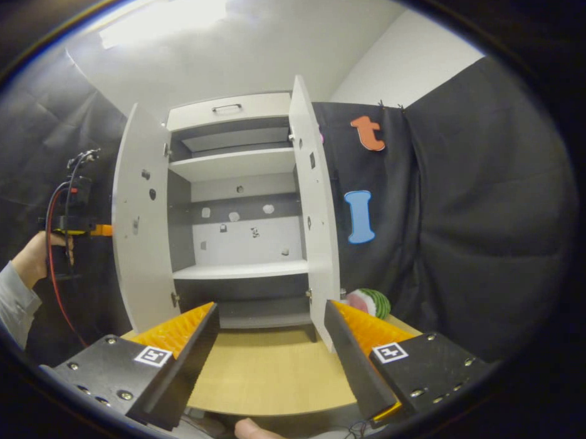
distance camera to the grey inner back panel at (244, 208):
35.8 in
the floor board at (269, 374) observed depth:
17.9 in
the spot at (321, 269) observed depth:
19.1 in
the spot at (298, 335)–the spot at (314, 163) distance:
30.1 in
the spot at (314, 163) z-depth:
18.1 in
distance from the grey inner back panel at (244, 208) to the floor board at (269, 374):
31.0 in
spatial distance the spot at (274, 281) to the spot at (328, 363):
21.0 in
